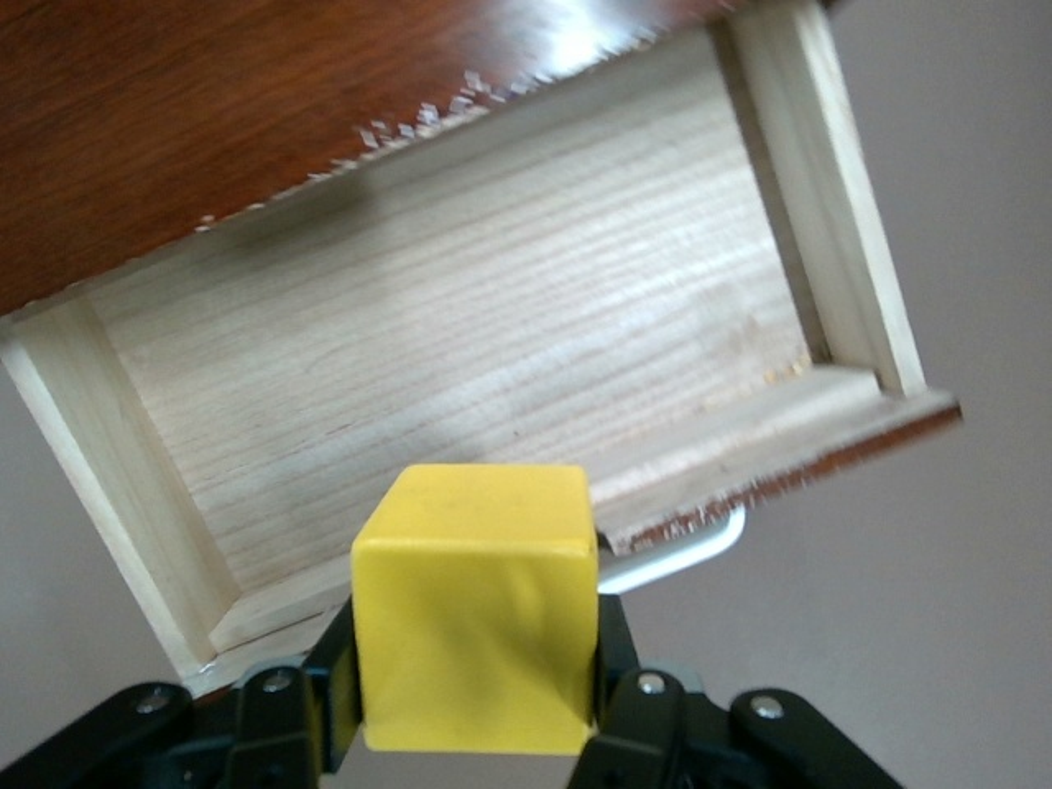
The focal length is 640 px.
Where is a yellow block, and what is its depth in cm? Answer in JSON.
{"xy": [475, 604], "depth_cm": 12.3}
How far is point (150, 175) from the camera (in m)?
0.190
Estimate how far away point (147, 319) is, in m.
0.279
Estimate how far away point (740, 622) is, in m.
0.433
